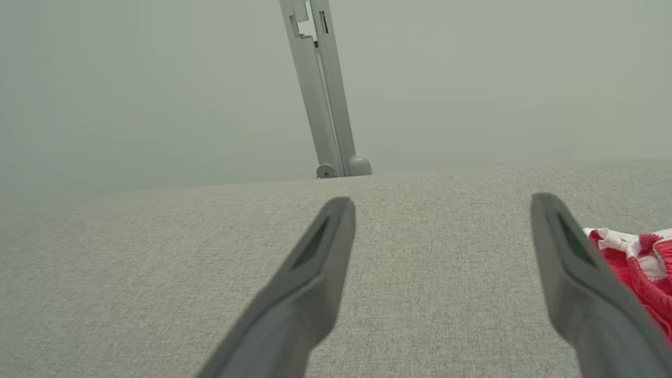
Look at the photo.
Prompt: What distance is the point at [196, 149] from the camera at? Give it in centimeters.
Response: 87.6 centimetres

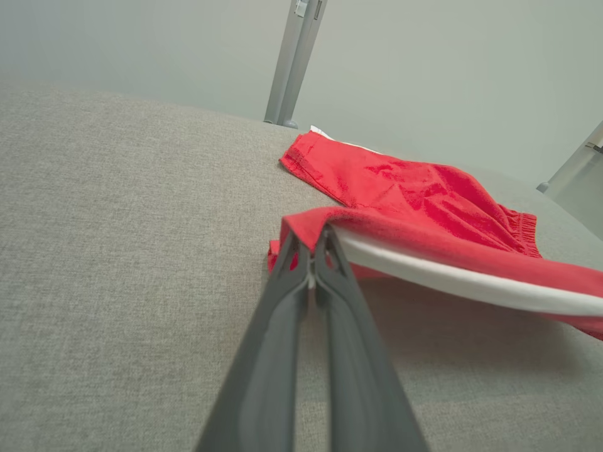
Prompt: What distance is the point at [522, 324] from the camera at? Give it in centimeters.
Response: 25.9 centimetres

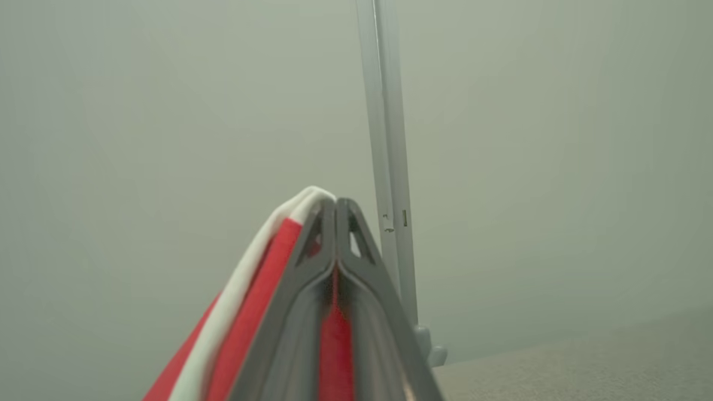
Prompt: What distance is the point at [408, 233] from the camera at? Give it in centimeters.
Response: 75.6 centimetres

